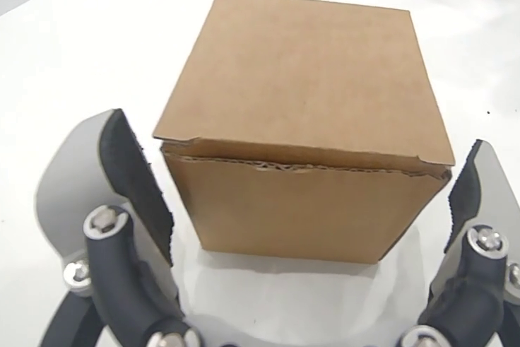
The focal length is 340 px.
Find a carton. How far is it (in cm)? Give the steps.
Position in the image: (299, 132)
Edge pixels: (161, 115), (450, 143)
Span in pixels = sqrt((450 - 161)**2 + (143 - 115)**2) = 290 px
Real span ~ 8.3 cm
Distance = focal length * real span / span in pixels = 340 * 8.3 / 290 = 9.7 cm
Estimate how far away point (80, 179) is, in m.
0.086
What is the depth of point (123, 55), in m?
0.230
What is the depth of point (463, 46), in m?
0.265
